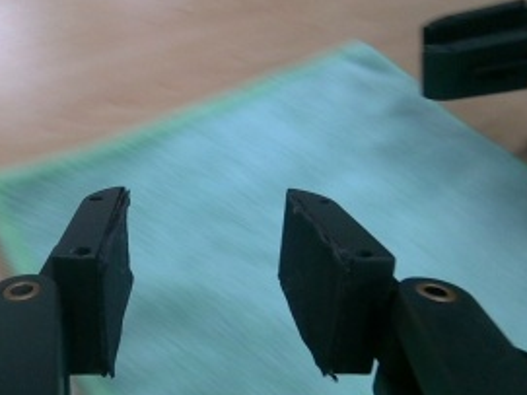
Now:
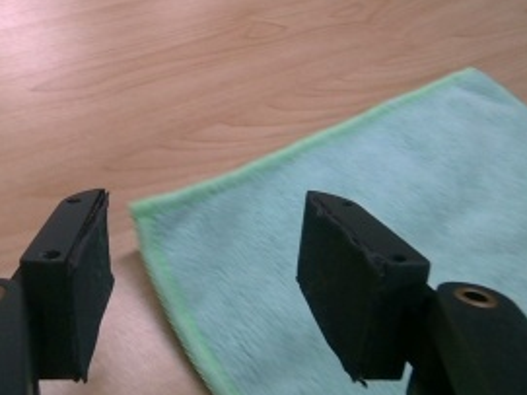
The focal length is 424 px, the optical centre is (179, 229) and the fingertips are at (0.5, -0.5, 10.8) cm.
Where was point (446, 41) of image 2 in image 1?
[346, 23]
